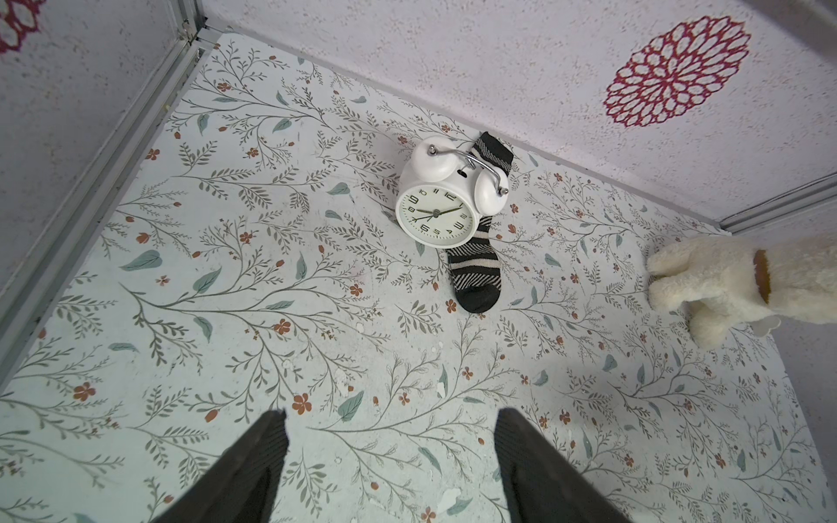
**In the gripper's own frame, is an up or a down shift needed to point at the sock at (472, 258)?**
down

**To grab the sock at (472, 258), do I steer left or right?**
right

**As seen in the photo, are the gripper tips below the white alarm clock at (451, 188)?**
yes

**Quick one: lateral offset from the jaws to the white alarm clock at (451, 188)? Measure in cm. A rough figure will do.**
right by 6

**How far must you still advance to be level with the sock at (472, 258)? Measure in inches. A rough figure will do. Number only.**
12

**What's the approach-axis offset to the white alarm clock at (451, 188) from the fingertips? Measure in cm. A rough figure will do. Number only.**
25

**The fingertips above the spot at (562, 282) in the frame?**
no

